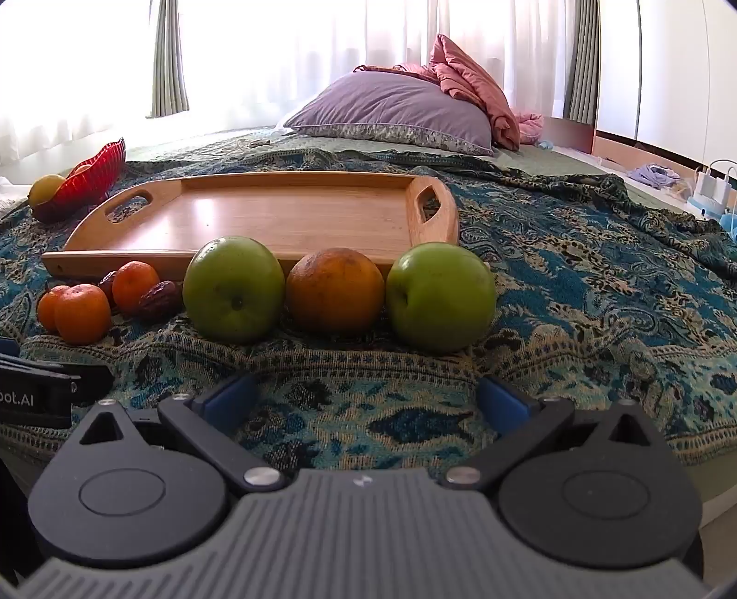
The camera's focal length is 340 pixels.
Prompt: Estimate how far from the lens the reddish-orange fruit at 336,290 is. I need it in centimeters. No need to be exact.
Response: Around 16 cm

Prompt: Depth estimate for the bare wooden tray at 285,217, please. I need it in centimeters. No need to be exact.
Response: Around 32 cm

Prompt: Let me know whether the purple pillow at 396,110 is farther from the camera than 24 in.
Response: Yep

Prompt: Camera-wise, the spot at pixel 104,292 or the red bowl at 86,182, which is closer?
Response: The spot at pixel 104,292

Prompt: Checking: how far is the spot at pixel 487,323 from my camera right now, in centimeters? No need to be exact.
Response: Around 16 cm

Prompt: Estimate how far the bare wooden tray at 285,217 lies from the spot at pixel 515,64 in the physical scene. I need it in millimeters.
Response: Around 1692 mm

